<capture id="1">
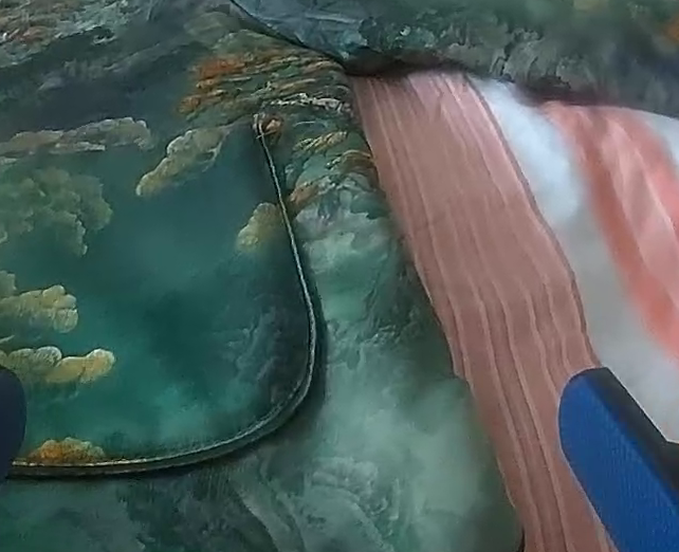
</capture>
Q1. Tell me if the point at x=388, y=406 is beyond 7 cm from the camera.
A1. Yep.

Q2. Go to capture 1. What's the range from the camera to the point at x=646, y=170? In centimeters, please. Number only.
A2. 27.2

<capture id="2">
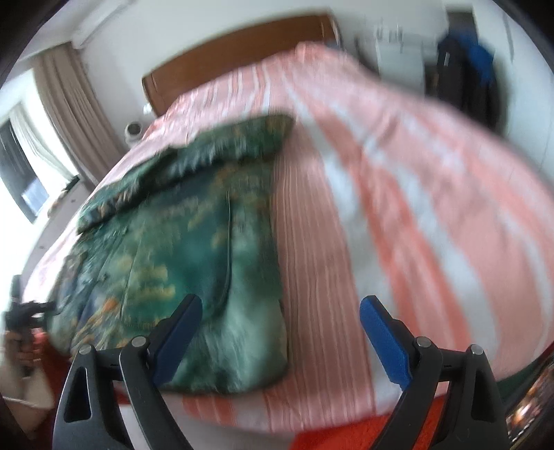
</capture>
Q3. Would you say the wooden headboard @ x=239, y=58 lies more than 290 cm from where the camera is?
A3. Nope.

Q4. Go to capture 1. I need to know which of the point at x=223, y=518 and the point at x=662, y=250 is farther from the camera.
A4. point at x=662, y=250

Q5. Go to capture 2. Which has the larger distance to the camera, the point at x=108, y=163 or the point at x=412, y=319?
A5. point at x=108, y=163

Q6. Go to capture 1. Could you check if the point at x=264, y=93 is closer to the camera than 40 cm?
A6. Yep.

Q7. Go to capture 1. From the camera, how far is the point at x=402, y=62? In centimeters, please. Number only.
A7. 33.6

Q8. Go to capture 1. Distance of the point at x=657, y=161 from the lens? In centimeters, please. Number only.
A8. 27.7

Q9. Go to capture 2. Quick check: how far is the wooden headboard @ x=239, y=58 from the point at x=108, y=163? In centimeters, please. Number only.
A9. 165.3

